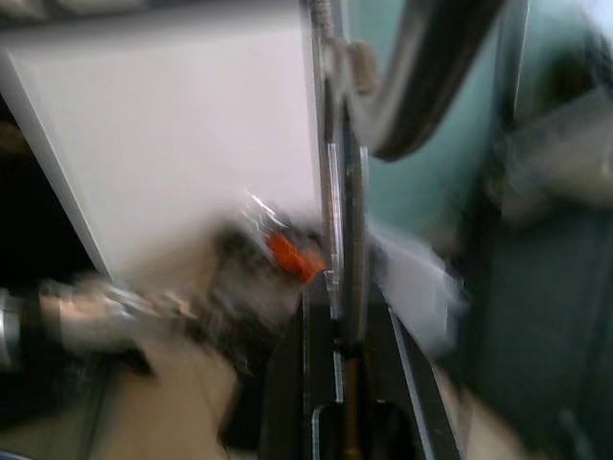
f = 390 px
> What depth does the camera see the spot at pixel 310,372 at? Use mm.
Close to 69 mm.
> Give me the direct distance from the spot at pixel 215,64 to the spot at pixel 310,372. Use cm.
Roughly 86.8 cm in a straight line.
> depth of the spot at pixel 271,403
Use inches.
It's about 2.6 in away.
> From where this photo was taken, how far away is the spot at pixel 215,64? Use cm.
Around 83.2 cm.
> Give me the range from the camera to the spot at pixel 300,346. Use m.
Around 0.073 m.
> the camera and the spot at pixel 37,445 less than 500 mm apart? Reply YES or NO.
NO
